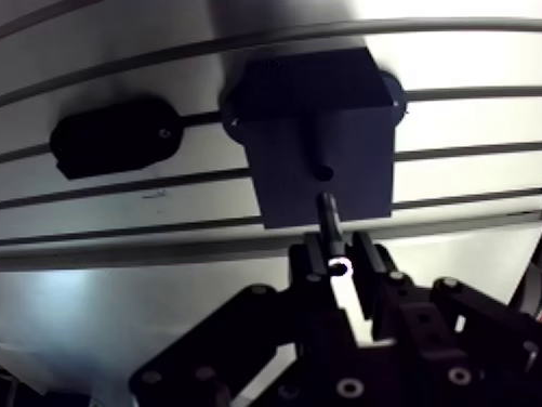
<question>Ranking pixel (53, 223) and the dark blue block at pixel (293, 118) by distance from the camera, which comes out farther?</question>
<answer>pixel (53, 223)</answer>
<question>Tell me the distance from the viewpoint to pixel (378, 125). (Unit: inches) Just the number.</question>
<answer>7.5</answer>
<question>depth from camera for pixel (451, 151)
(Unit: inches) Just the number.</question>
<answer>11.4</answer>
